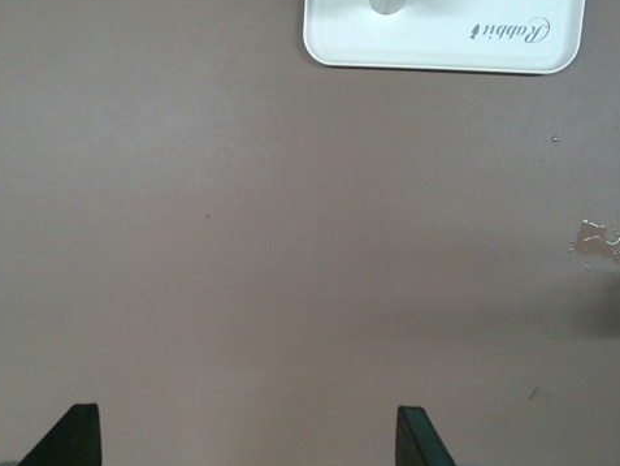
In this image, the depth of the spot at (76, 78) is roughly 59 centimetres.
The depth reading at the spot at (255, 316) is 63 centimetres.
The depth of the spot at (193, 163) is 60 centimetres.
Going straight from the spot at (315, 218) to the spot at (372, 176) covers 8 centimetres.
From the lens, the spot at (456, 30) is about 59 centimetres away.
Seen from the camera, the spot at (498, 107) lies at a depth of 60 centimetres.
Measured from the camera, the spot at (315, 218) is 61 centimetres away.
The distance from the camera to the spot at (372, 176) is 61 centimetres.
